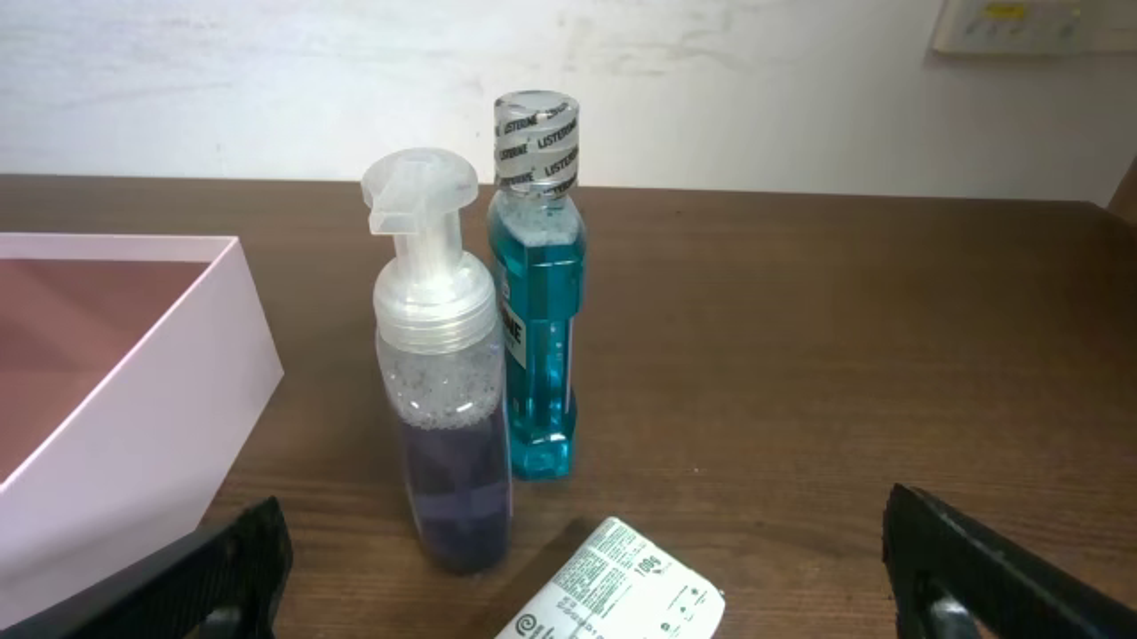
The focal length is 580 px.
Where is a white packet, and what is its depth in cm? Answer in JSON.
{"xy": [622, 593], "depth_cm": 20.7}
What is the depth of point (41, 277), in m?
0.30
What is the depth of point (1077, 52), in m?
0.52
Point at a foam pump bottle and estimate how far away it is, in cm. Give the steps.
Pixel: (439, 348)
Edges: (382, 370), (503, 351)
Span in pixels = √((503 − 382)² + (370 − 351)²) = 122 px
True span ≈ 4.1 cm
Depth = focal length × true span / span in pixels = 580 × 4.1 / 122 = 19.5 cm
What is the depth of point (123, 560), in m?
0.22
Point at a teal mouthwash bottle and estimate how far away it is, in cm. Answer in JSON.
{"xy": [535, 215], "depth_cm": 21.4}
